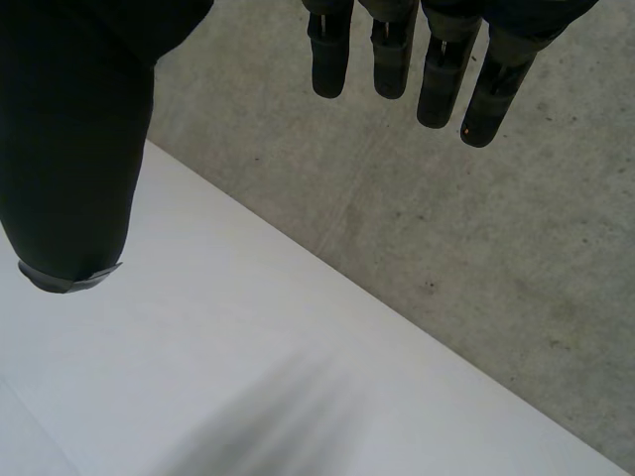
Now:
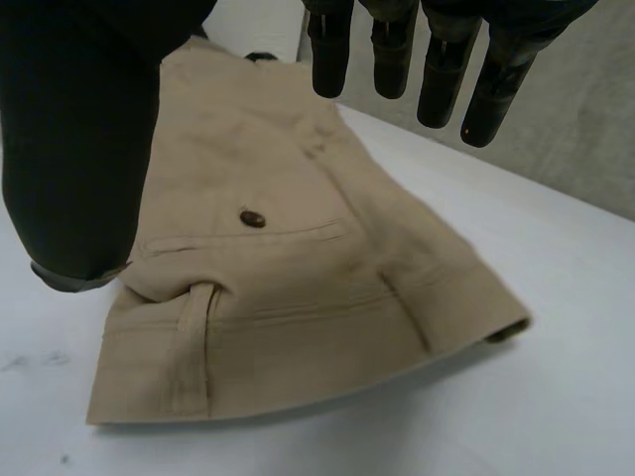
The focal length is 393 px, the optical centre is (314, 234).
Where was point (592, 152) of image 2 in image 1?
[354, 239]
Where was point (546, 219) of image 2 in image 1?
[299, 291]
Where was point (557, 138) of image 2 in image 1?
[332, 223]
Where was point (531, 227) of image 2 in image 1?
[281, 298]
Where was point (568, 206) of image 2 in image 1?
[328, 280]
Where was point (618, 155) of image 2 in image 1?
[369, 244]
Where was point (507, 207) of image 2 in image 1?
[270, 278]
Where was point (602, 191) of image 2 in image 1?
[358, 271]
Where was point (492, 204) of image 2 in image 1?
[259, 274]
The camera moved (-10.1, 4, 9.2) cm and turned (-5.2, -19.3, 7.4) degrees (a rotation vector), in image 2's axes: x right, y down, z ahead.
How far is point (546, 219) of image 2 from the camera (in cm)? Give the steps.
Match in image 1: (299, 291)
Lens distortion: small
With the camera's turn undone = (299, 291) rotated by (5.2, 19.3, -7.4) degrees = (440, 249)
Disparity in x = 440 − 546 = -106 px
Pixels from centre = 440 − 314 = 126 px
Depth = (focal length × move right − pixels from centre × move ahead) ÷ disparity = (393 × (-10.1) − 126 × 9.2) ÷ (-106) = (-3969.3 − 1159.2) ÷ (-106) = -5128.5 ÷ (-106) = 48.4 cm
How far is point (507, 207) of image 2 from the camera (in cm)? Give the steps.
Match in image 1: (270, 278)
Lens distortion: small
With the camera's turn undone = (270, 278) rotated by (5.2, 19.3, -7.4) degrees = (408, 239)
Disparity in x = 408 − 507 = -99 px
Pixels from centre = 408 − 314 = 94 px
Depth = (focal length × move right − pixels from centre × move ahead) ÷ disparity = (393 × (-10.1) − 94 × 9.2) ÷ (-99) = (-3969.3 − 864.8) ÷ (-99) = -4834.1 ÷ (-99) = 48.8 cm
